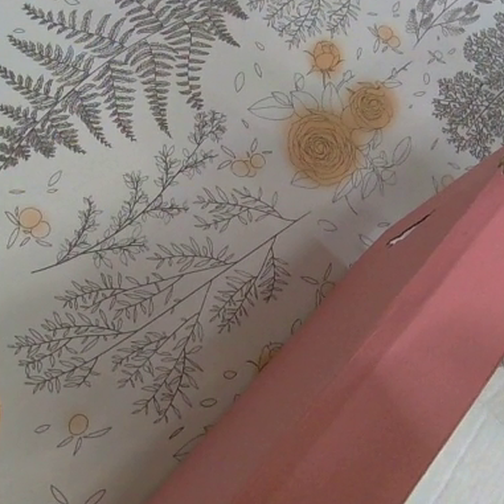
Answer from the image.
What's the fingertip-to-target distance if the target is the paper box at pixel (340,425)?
approx. 0.034 metres
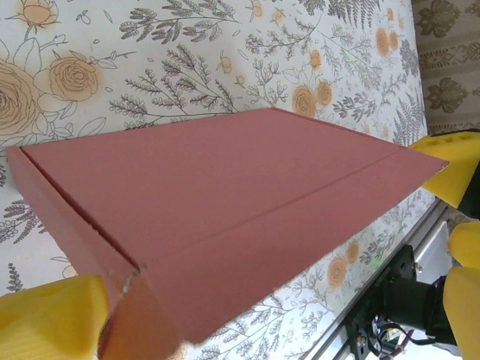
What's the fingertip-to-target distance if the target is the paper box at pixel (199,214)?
approx. 0.044 metres
